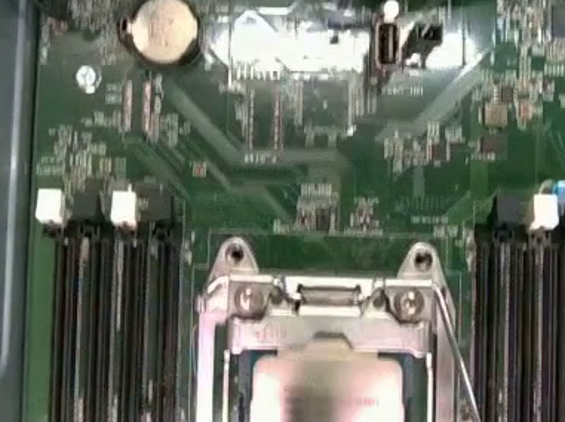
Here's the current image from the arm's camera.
1. What's the round coin battery's width in millimeters? Answer in JSON.
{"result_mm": 23}
2. I'd like to know the distance between the cpu at (318, 393) and the green motherboard at (310, 148). Measure in millimeters. Answer in JSON.
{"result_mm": 71}
3. I'd like the distance from the camera to the green motherboard. Measure in millimeters. Answer in JSON.
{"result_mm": 178}
